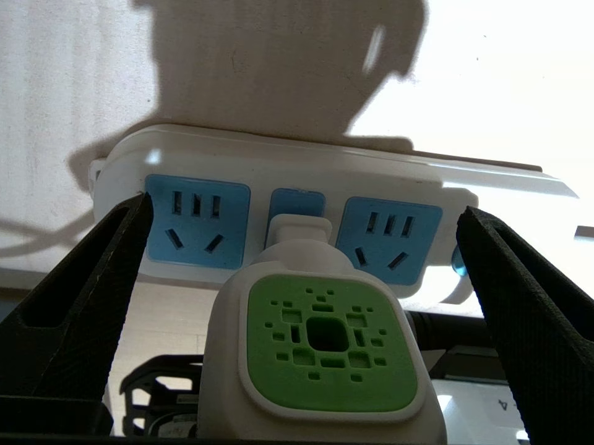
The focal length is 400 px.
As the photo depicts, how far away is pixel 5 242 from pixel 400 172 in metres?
0.158

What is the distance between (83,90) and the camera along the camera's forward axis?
0.129 m

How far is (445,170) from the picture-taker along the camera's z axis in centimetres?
13.8

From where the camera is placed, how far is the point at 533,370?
90 mm

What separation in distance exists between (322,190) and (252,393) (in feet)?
0.244

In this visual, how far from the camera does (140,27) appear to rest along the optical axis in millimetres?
120

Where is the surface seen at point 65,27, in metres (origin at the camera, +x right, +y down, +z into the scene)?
(-0.070, -0.059, 0.119)

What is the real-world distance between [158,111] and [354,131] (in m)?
0.067

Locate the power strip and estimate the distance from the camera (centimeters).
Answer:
(311, 178), 13.0 centimeters

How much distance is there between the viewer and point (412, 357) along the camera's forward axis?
0.082 m

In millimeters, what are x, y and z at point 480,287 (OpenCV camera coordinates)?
(49, 18, 112)

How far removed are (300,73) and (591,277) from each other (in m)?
0.156

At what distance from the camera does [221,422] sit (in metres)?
0.069

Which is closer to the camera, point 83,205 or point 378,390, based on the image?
point 378,390

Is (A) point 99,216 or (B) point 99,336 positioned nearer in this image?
(B) point 99,336

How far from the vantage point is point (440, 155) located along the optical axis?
0.147 m

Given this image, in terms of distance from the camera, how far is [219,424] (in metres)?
0.069

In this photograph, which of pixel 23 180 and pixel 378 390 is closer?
pixel 378 390
